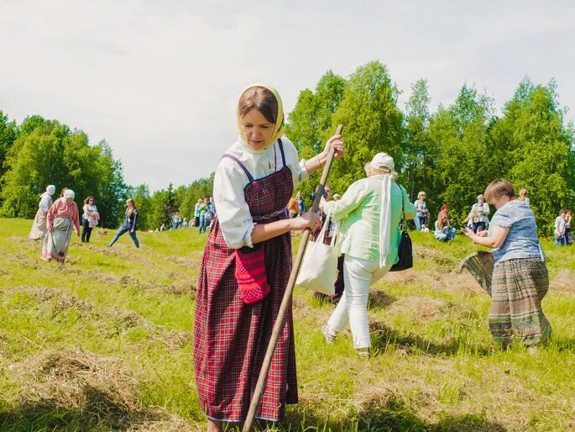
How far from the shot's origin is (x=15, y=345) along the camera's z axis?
559 centimetres

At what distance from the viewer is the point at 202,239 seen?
22873 mm

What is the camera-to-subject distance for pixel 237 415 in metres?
3.54

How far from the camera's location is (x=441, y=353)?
6341mm

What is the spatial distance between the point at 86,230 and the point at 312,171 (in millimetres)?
17878

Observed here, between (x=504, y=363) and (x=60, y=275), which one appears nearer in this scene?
(x=504, y=363)

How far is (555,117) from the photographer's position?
46731mm

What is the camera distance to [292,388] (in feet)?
12.3

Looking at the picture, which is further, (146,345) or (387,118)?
(387,118)

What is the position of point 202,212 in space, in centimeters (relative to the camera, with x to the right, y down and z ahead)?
(-426, -17, 2796)

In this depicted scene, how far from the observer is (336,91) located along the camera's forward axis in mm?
45814

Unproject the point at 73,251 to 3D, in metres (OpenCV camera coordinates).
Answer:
(-6.28, 1.05, 16.21)

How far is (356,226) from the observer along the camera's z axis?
6.33 meters

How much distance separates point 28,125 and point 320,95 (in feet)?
133

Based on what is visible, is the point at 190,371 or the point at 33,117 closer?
the point at 190,371

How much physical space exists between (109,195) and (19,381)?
76.4 m

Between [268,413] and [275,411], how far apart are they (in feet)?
0.16

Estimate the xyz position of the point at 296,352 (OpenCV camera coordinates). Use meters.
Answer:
(0.10, 1.46, 5.96)

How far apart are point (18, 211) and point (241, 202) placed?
5947 cm

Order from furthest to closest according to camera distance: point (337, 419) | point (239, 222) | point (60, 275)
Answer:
point (60, 275), point (337, 419), point (239, 222)

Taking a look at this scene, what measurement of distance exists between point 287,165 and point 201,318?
46.0 inches

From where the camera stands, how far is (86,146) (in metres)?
64.2

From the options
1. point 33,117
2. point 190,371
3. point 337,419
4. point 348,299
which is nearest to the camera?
point 337,419
